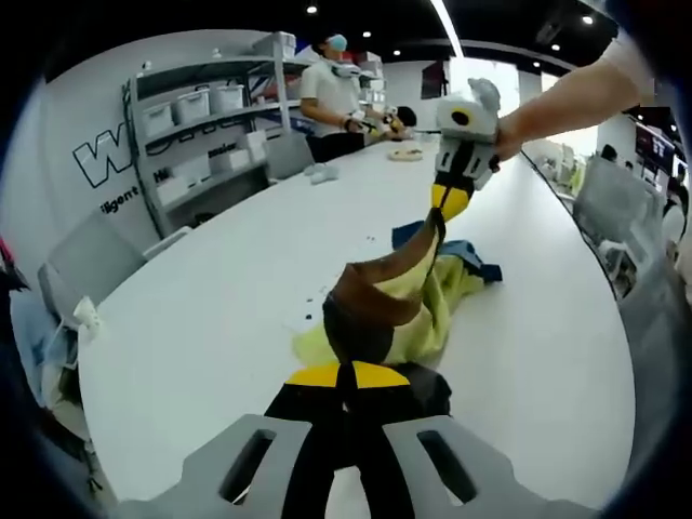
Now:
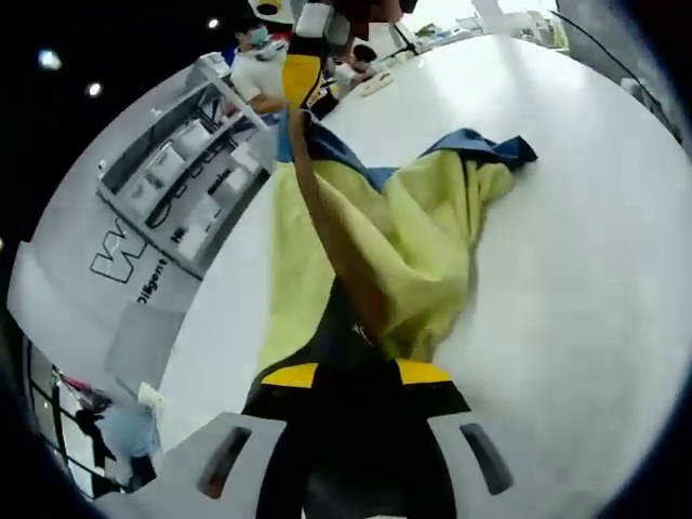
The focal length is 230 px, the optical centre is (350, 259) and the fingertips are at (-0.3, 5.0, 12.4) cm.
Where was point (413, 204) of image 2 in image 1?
[435, 281]
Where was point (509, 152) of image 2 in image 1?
[488, 271]
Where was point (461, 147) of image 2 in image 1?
[464, 258]
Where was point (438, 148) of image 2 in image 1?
[454, 253]
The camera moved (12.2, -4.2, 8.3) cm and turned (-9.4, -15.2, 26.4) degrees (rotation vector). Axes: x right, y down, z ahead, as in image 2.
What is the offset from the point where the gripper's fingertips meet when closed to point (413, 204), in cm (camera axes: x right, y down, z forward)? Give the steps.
Same point in image 1: (435, 281)
Lens distortion: small
With the camera's turn undone = (435, 281) rotated by (9.4, 15.2, -26.4) degrees = (505, 182)
Shift in x = 505 − 413 = 92 px
Pixels from centre = 505 − 350 = 155 px
Depth = (focal length × move right − pixels from centre × move ahead) ÷ shift = (230 × 12.2 − 155 × 8.3) ÷ 92 = (2806 − 1286.5) ÷ 92 = 1519.5 ÷ 92 = 16.5 cm
Right of the camera ≈ 4.7 cm
Down from the camera ≈ -4.1 cm
Offset = (right, down, depth) − fingertips = (4.7, -4.1, 16.5) − (-0.3, 5.0, 12.4) = (5.0, -9.1, 4.1) cm
Is that point where the fingertips would close? no
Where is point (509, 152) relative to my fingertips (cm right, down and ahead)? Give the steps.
Same point in image 1: (488, 271)
Lens distortion: too large to triangulate
Depth by eye ≈ 16.5 cm
Right of the camera ≈ 15.4 cm
Down from the camera ≈ -10.3 cm
Offset = (right, down, depth) − fingertips = (15.4, -10.3, 16.5) − (-0.3, 5.0, 12.4) = (15.7, -15.3, 4.1) cm
Is that point where the fingertips would close? no
